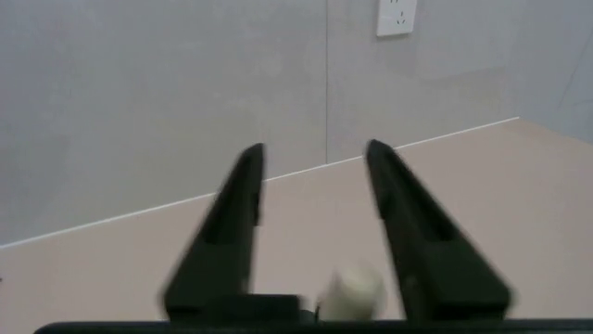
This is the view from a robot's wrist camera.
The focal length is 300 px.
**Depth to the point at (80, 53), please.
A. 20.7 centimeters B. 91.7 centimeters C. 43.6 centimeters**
C

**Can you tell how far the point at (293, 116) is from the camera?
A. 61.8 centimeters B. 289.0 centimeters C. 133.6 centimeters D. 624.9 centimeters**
A

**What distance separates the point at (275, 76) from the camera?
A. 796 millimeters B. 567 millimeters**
B

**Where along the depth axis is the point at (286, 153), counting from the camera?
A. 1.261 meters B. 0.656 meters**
B

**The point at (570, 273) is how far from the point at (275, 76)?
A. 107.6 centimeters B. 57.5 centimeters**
B

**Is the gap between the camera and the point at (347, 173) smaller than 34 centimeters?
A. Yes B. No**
B

